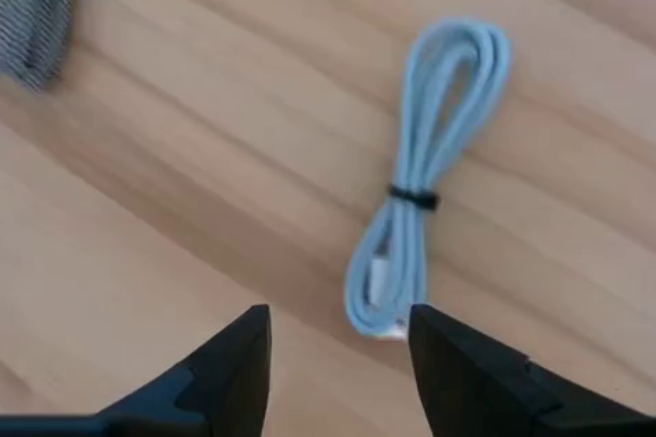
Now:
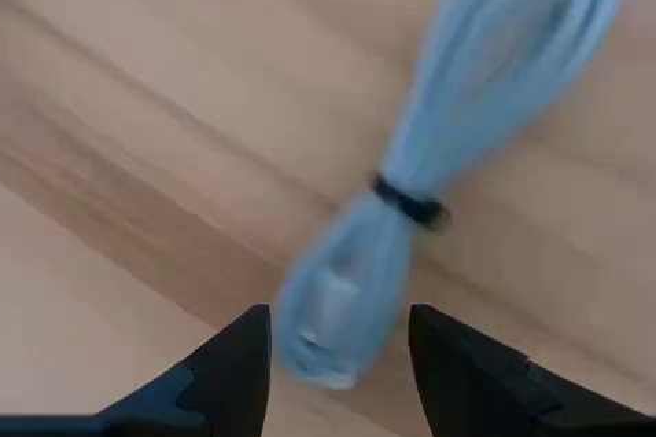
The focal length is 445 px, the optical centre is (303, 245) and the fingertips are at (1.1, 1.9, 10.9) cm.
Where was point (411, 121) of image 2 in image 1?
[405, 143]
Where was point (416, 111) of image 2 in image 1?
[407, 136]
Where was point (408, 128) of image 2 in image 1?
[404, 148]
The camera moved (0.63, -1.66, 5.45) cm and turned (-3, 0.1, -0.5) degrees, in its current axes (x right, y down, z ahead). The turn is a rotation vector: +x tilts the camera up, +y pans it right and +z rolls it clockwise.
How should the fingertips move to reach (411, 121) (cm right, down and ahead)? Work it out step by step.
In image 1: (405, 143)
Lens distortion: small
With the camera's turn undone = (405, 143) rotated by (3, -0.1, 0.5) degrees = (407, 119)
Shift in x = 407 - 411 = -4 px, too small to triangulate
Depth by eye ≈ 10.3 cm
Right of the camera = (x - centre x) * depth / focal length = (411 - 303) * 10.3 / 445 = 2.5 cm
Down from the camera = (y - centre y) * depth / focal length = (121 - 245) * 10.3 / 445 = -2.9 cm
Offset = (right, down, depth) - fingertips = (2.5, -2.9, 10.3) - (1.1, 1.9, 10.9) = (1.4, -4.8, -0.6) cm
Would the fingertips close on that exact spot? no
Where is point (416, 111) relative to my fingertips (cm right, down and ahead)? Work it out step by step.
In image 1: (407, 136)
Lens distortion: small
With the camera's turn undone = (407, 136) rotated by (3, -0.1, 0.5) degrees = (409, 112)
Shift in x = 409 - 416 = -7 px, too small to triangulate
Depth by eye ≈ 10.2 cm
Right of the camera = (x - centre x) * depth / focal length = (416 - 303) * 10.2 / 445 = 2.6 cm
Down from the camera = (y - centre y) * depth / focal length = (111 - 245) * 10.2 / 445 = -3.1 cm
Offset = (right, down, depth) - fingertips = (2.6, -3.1, 10.2) - (1.1, 1.9, 10.9) = (1.5, -5.0, -0.7) cm
Would the fingertips close on that exact spot? no
